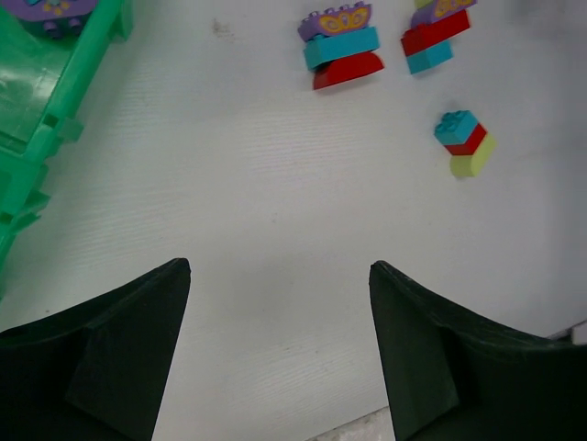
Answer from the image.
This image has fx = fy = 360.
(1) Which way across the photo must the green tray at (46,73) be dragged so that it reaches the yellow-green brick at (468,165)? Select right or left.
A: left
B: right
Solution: B
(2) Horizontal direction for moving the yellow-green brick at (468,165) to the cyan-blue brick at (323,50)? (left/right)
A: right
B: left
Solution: B
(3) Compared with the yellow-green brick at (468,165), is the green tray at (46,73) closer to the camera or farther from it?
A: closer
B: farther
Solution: A
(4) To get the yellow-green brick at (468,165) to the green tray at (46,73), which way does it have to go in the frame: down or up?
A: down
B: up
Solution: B
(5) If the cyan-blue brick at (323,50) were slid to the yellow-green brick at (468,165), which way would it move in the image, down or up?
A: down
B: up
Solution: A
